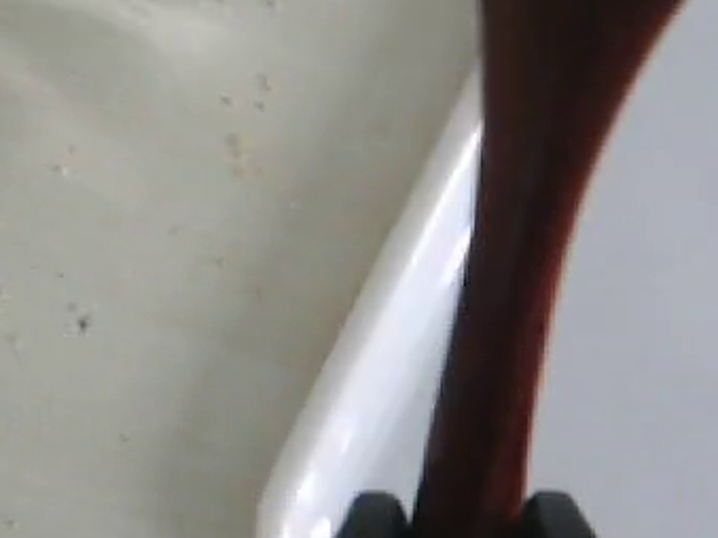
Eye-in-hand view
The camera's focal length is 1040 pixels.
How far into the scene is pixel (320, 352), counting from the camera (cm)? 23.2
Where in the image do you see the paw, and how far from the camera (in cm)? no paw in view
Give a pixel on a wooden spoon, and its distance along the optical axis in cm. (534, 149), 8.7 centimetres
